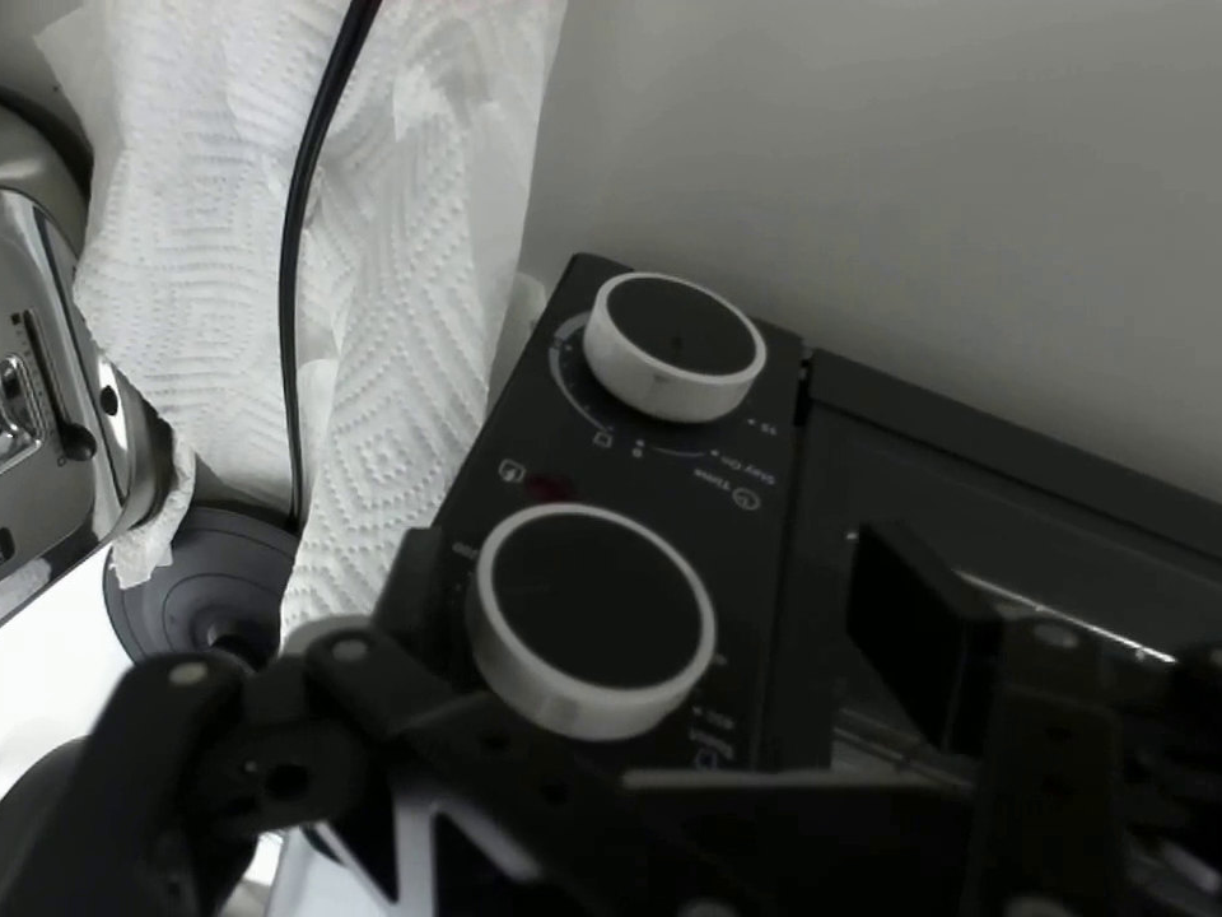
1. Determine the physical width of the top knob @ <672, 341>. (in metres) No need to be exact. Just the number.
0.04
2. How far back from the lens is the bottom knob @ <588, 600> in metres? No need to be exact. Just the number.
0.16
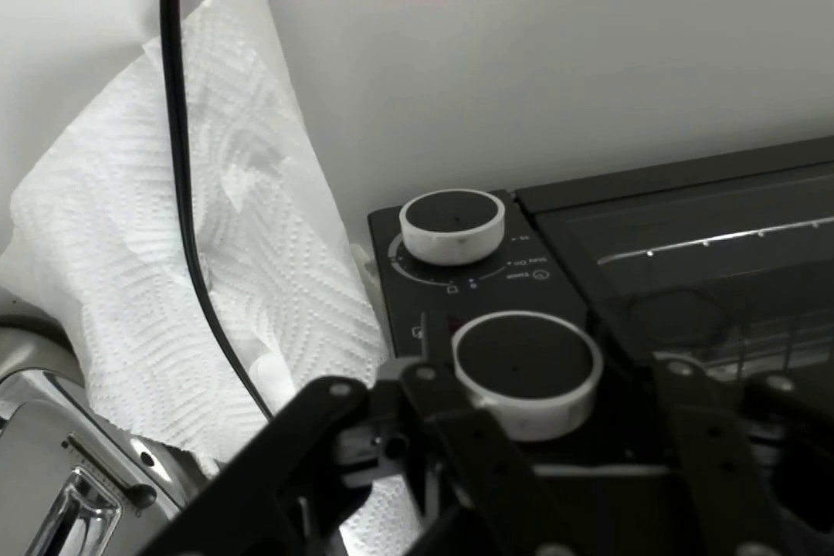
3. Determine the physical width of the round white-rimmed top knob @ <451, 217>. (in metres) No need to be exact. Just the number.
0.04
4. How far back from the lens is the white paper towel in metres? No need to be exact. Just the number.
0.25
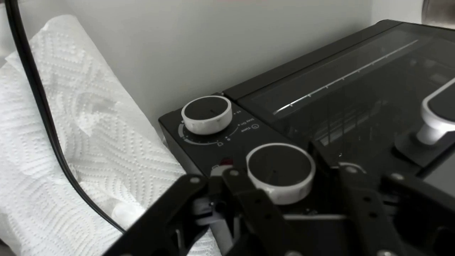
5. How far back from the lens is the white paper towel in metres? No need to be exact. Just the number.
0.21
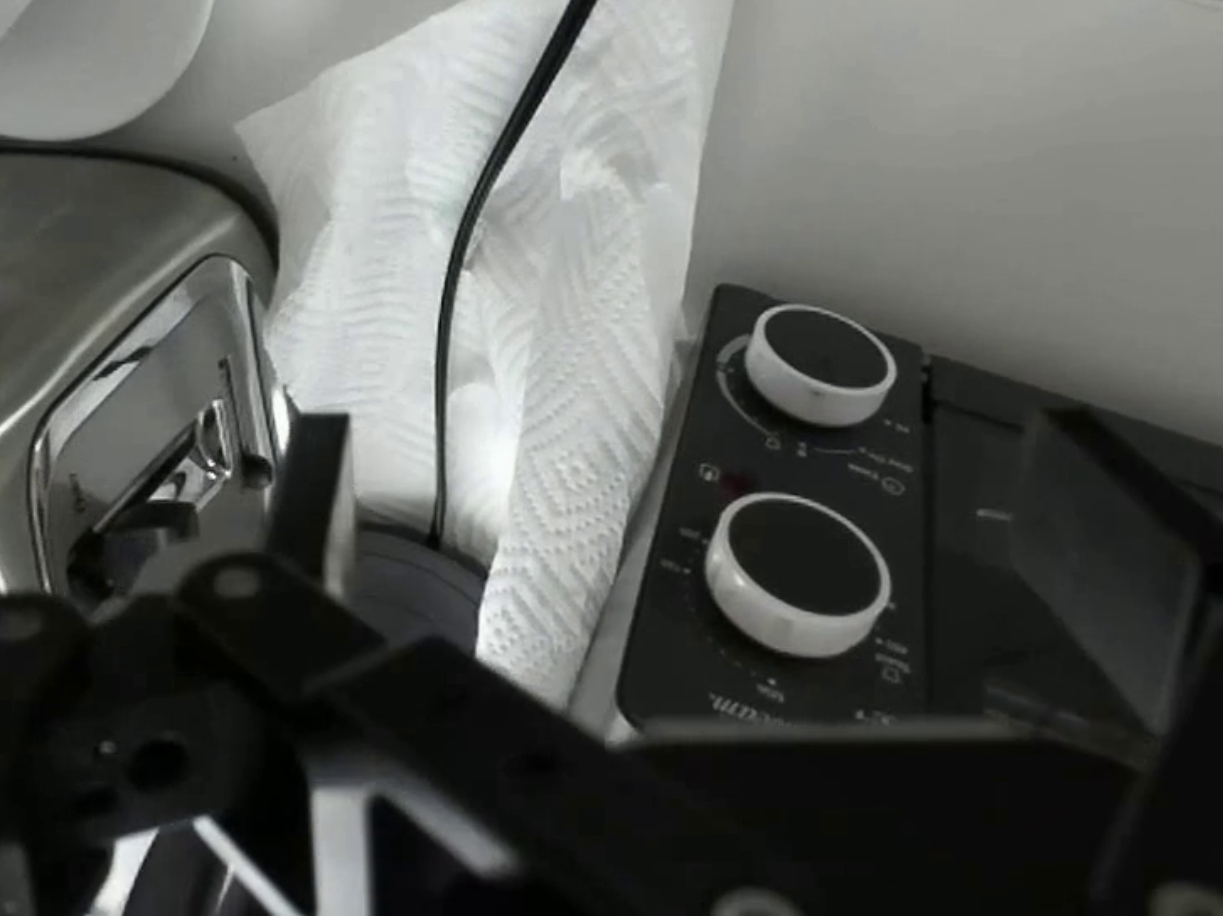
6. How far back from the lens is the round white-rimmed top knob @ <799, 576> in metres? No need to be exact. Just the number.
0.29
